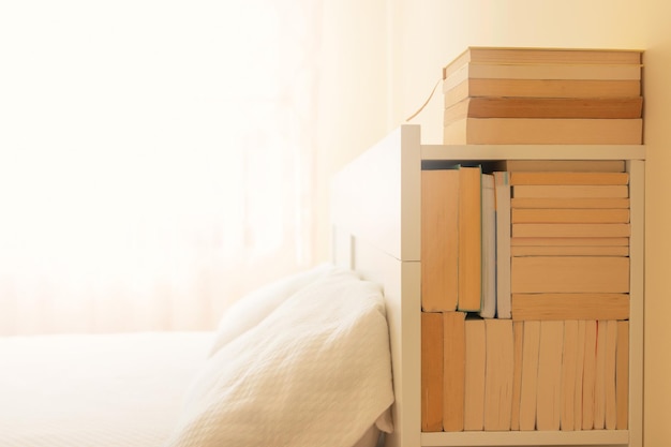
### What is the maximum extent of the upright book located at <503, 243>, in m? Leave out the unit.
0.17

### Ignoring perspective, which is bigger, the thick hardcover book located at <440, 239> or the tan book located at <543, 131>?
tan book

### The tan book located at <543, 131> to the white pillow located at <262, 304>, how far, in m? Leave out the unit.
0.67

